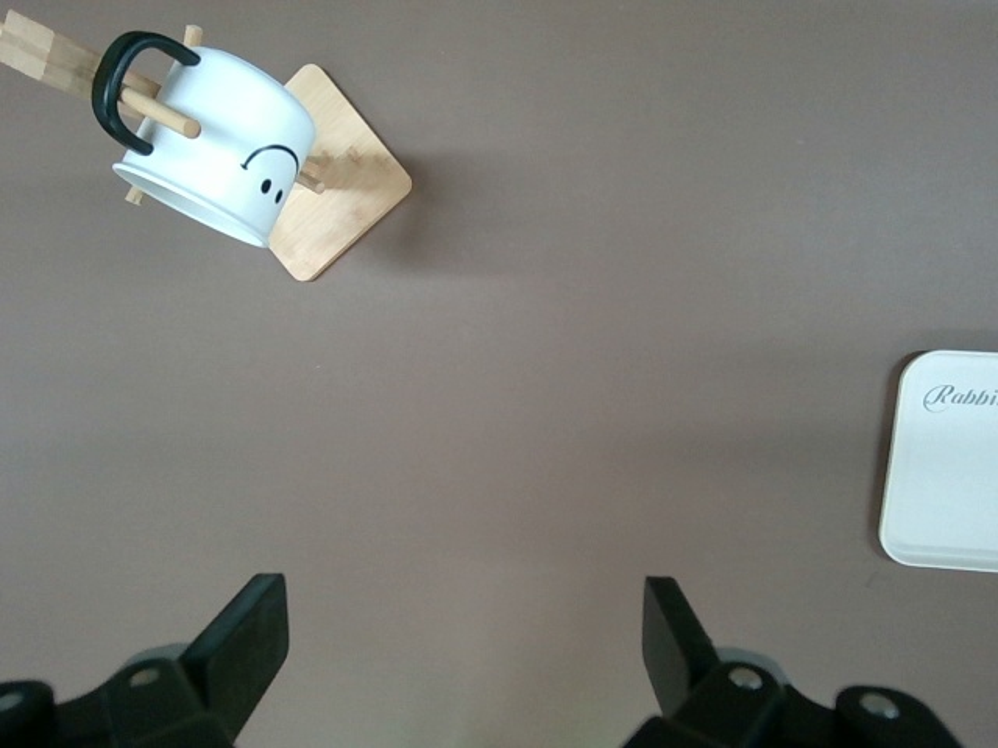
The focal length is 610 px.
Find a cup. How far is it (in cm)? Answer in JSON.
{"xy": [226, 178], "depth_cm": 33.5}
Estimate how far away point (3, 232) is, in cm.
66.8
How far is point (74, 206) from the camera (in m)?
0.66
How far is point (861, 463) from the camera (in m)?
0.61
